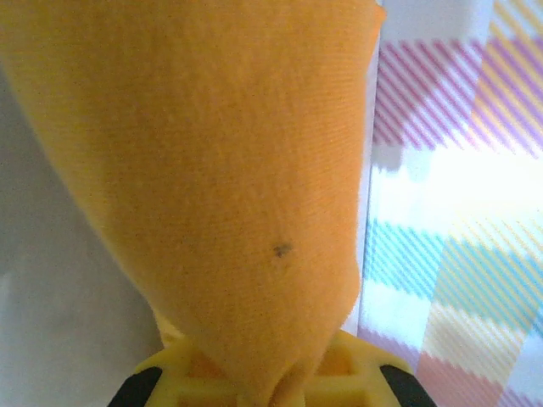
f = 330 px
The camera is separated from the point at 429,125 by 28 cm.
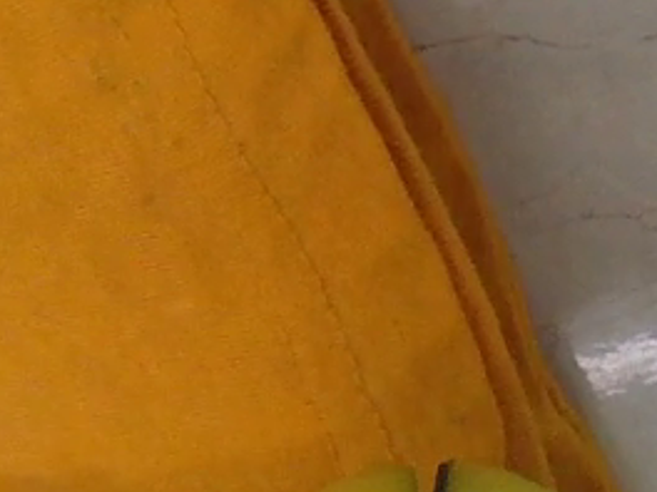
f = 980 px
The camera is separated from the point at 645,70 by 10 cm.
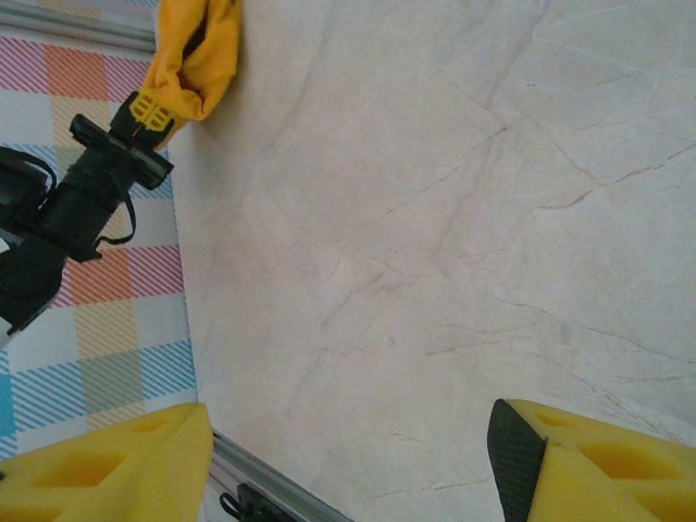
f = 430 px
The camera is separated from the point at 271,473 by 50 cm.
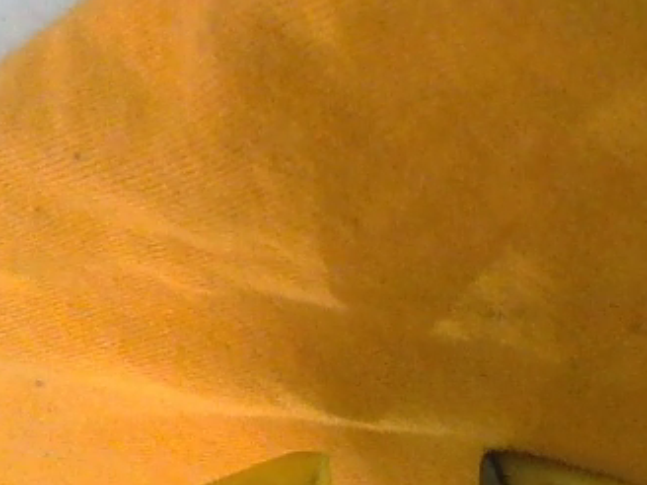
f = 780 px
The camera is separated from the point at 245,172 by 8 cm.
